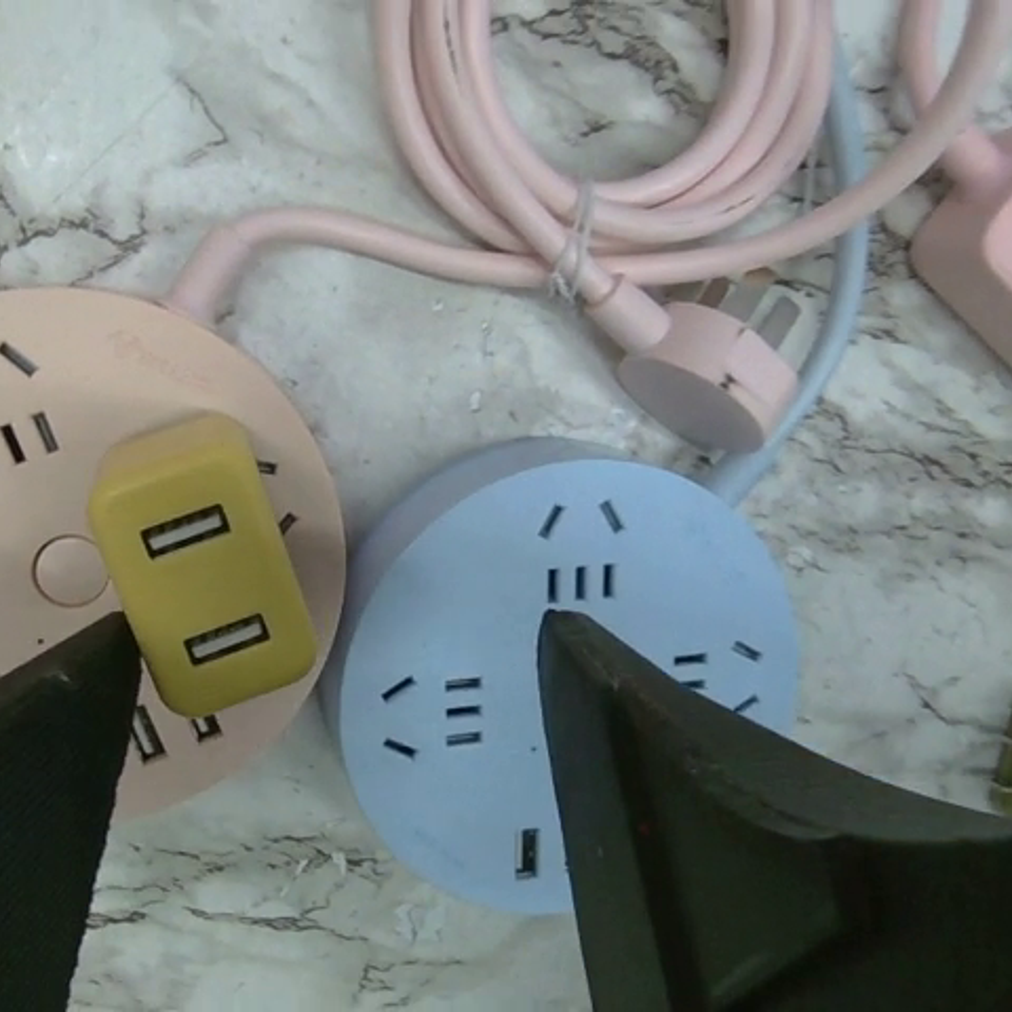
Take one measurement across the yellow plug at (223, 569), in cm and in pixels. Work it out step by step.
True size: about 2.5 cm
Endpoints: (123, 604), (285, 548)
Apparent size = sqrt((285 - 123)^2 + (604 - 548)^2) = 171 px
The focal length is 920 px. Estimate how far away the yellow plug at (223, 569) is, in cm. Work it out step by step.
Distance from the camera = focal length * true size / apparent size = 920 * 2.5 / 171 = 13.5 cm
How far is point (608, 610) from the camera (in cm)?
20.0
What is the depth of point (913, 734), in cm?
25.8
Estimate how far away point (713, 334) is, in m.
0.189
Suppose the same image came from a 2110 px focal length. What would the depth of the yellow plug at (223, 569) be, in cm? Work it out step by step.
Distance from the camera = focal length * true size / apparent size = 2110 * 2.5 / 171 = 30.8 cm
